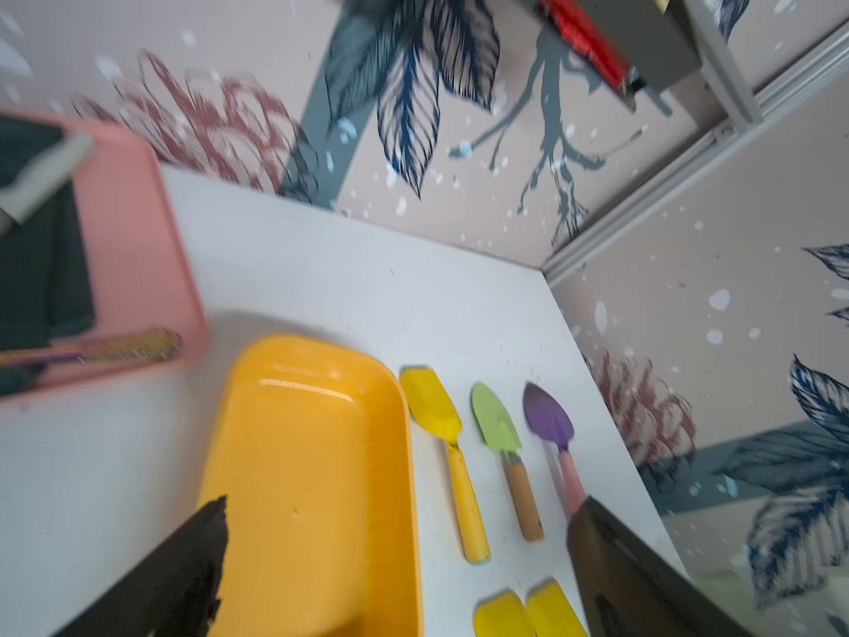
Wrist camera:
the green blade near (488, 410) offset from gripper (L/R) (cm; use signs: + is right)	11.9
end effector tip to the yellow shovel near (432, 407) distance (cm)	32.4
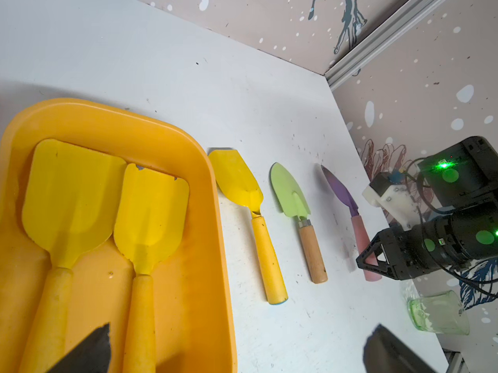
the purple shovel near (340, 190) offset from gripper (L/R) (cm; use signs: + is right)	18.9
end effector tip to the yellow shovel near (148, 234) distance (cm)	18.6
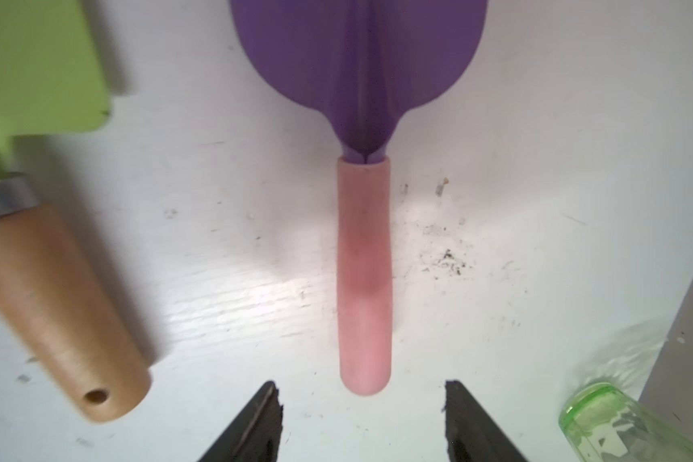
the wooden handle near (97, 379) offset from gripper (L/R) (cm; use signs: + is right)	-9.4
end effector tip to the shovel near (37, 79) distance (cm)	12.4
